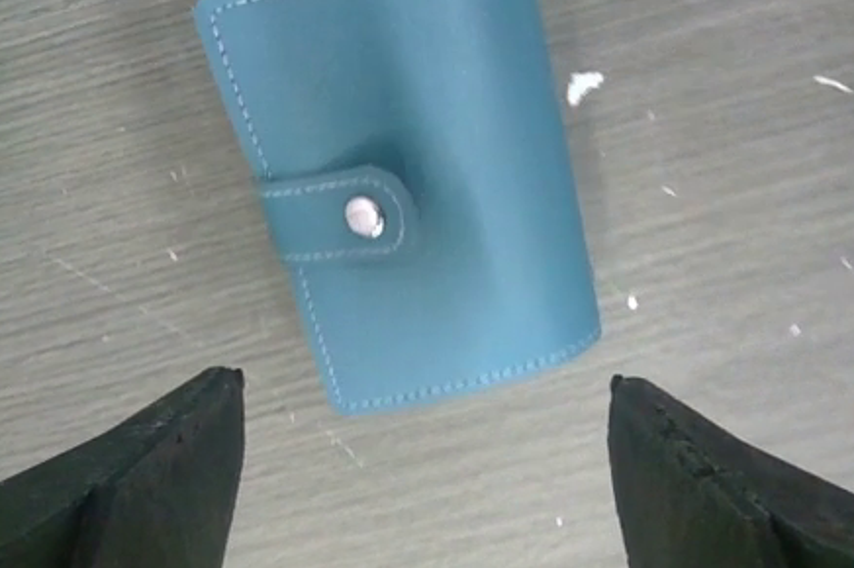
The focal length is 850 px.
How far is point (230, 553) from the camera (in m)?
0.270
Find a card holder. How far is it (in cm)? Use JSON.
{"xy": [377, 49], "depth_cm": 17.4}
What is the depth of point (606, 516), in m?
0.269
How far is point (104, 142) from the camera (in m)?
0.215
